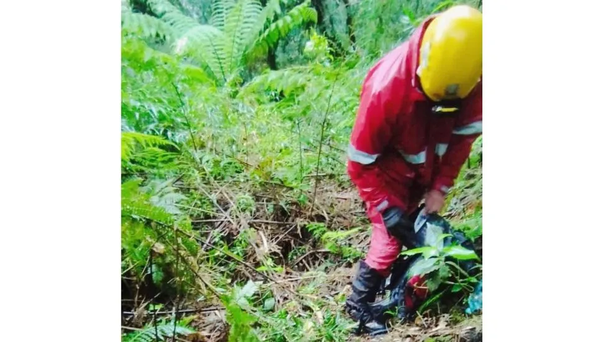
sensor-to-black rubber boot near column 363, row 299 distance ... 2.89m.
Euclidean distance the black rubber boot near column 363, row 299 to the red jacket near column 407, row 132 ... 0.63m.
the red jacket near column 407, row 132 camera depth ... 2.82m.
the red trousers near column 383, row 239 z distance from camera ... 2.88m.
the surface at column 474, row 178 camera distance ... 2.85m.
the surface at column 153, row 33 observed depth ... 2.94m.
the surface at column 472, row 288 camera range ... 2.82m.
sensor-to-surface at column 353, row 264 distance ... 2.90m.
